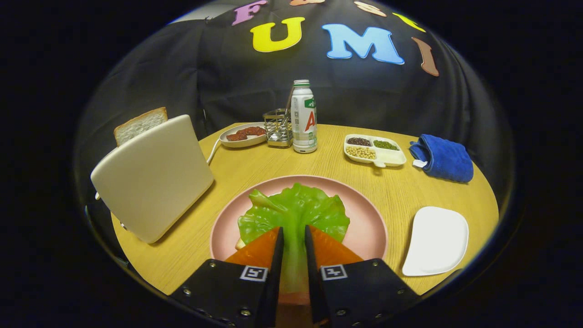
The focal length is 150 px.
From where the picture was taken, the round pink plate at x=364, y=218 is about 17 centimetres away.
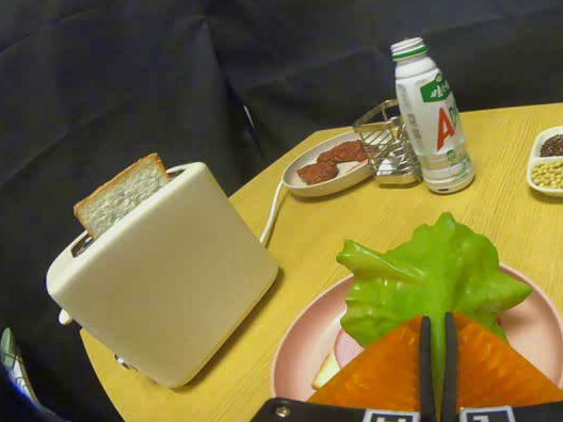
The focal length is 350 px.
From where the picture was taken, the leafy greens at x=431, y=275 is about 16 centimetres away.
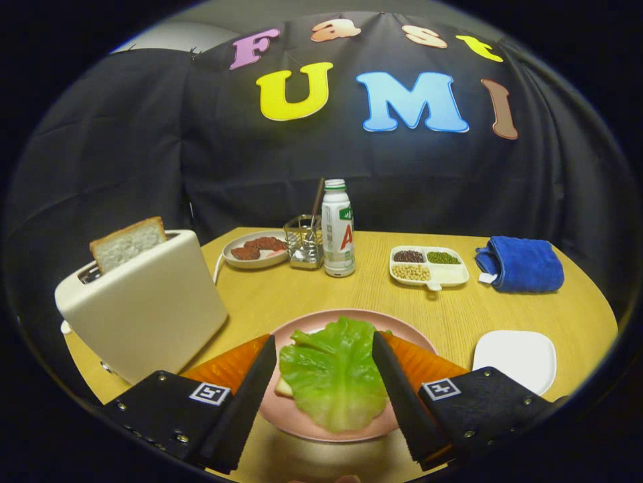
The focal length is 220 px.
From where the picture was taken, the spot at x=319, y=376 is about 17 centimetres away.
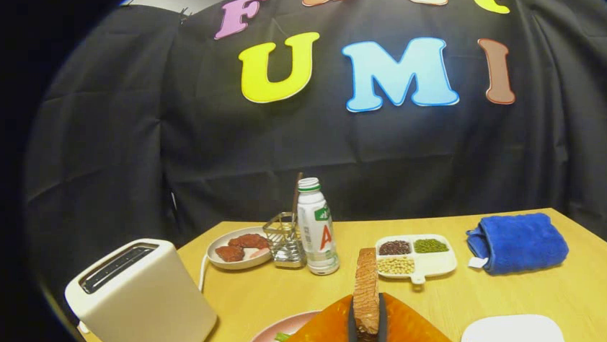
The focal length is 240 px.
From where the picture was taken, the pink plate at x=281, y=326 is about 25 centimetres away.
